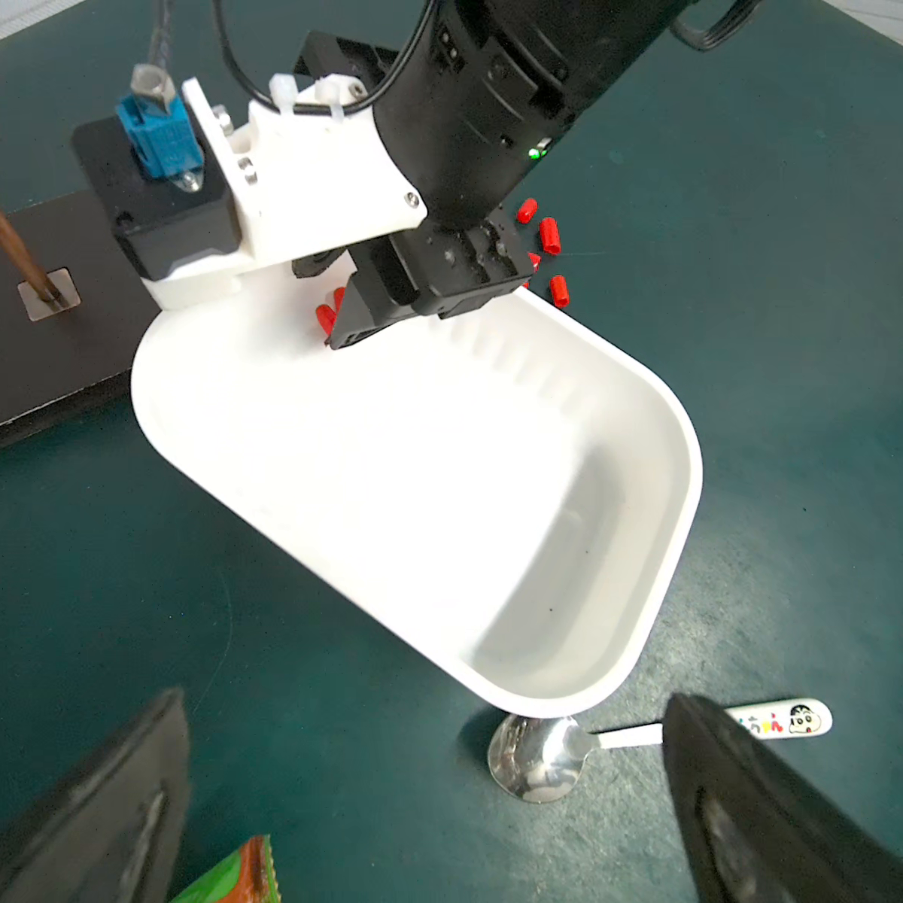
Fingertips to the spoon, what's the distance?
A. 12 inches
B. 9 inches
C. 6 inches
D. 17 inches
C. 6 inches
